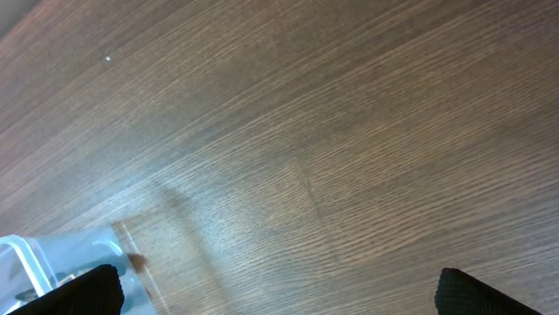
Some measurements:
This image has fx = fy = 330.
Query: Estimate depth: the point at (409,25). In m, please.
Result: Approximately 0.247 m.
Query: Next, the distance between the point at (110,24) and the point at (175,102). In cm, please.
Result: Approximately 11.1 cm.
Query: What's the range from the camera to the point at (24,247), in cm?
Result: Approximately 23.6 cm.
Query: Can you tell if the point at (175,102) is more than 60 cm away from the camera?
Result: Nope.
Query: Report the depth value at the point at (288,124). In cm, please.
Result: Approximately 27.6 cm.
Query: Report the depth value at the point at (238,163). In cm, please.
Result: Approximately 29.0 cm.
